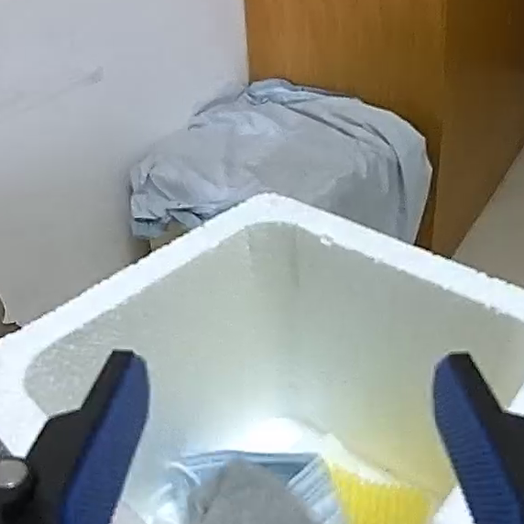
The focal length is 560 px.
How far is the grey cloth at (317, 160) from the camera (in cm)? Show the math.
Physical size ≈ 68.1 cm
Opposite edges: (145, 157), (429, 162)
Size in pixels = sqrt((429 - 145)^2 + (162 - 157)^2) = 284 px
Depth = focal length * physical size / size in pixels = 560 * 68.1 / 284 = 134.3 cm
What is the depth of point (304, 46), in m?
1.456
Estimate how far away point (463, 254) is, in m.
1.765
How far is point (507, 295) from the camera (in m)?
0.205
